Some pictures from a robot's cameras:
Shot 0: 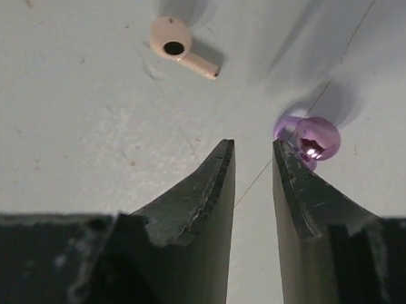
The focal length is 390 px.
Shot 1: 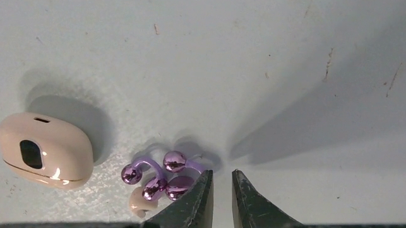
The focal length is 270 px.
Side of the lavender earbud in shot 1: left.
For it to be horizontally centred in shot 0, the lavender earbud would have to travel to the left.
